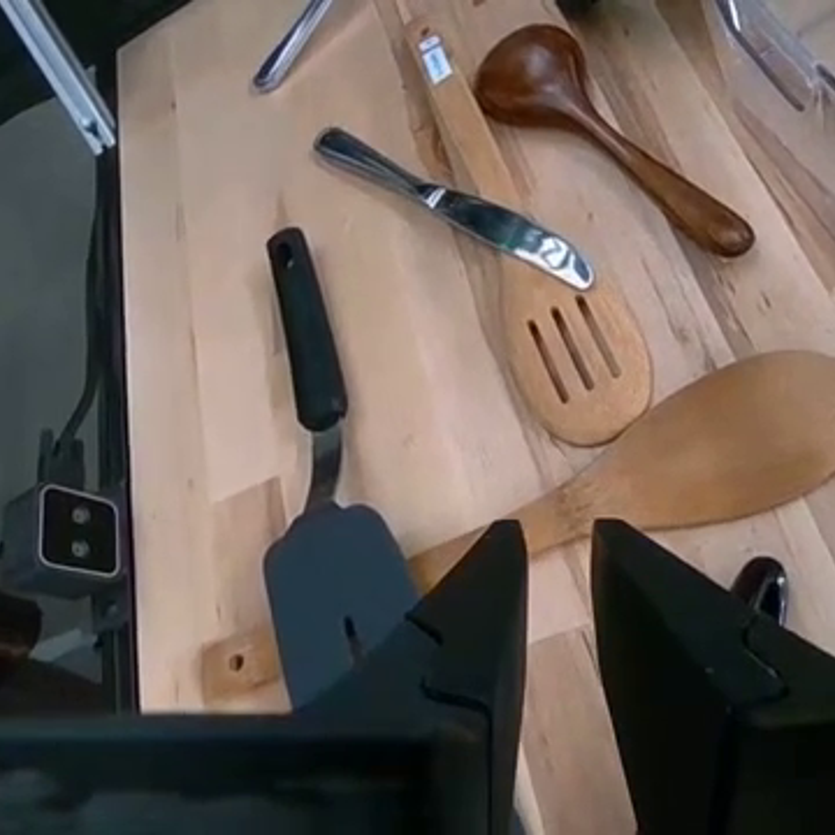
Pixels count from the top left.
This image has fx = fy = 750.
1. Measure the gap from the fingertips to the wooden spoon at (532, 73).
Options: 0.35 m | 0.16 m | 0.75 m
0.35 m
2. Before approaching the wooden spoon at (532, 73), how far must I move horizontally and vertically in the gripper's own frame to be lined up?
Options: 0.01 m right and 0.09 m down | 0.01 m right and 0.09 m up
0.01 m right and 0.09 m up
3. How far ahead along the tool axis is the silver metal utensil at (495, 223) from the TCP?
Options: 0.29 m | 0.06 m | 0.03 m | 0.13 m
0.29 m
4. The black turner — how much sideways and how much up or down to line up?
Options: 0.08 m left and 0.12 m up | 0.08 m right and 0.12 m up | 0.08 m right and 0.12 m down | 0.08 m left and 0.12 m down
0.08 m left and 0.12 m down
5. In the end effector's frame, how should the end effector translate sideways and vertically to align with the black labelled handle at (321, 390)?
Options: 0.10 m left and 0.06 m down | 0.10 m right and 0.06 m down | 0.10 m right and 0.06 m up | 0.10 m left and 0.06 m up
0.10 m left and 0.06 m down
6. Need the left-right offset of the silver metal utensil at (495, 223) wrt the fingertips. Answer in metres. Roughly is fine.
0.01 m left
